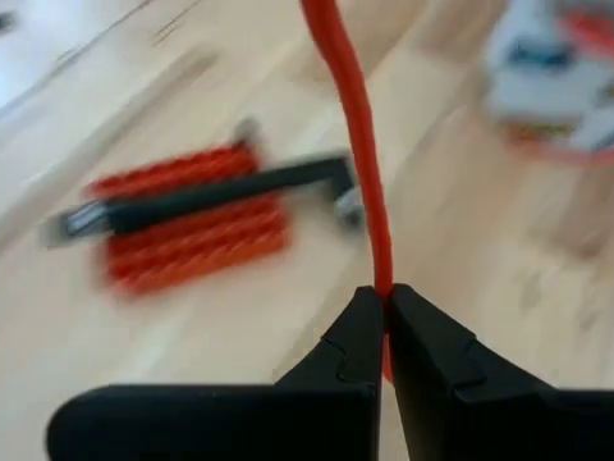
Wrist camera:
The small black-and-red coil near (200, 211) lies at roughly 147 millimetres from the camera.
From the lens, the surface at (573, 126) is about 158 millimetres away.
The depth of the surface at (221, 299) is 149 millimetres.
Relative to the camera, the surface at (398, 136) sits at a depth of 186 millimetres.
